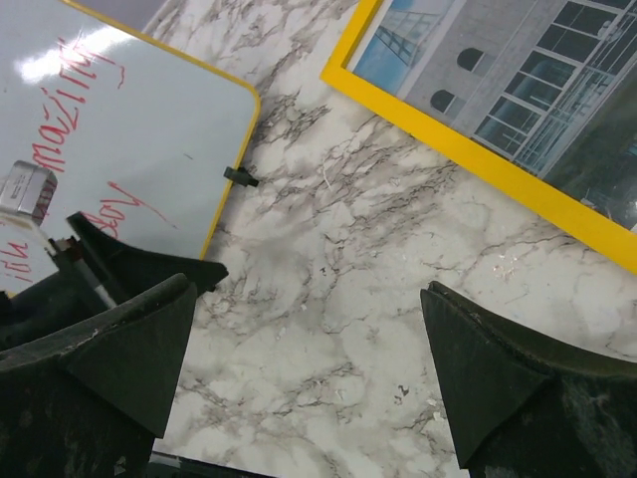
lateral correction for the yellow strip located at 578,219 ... Right.
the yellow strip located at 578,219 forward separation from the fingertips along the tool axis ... 0.087 meters.
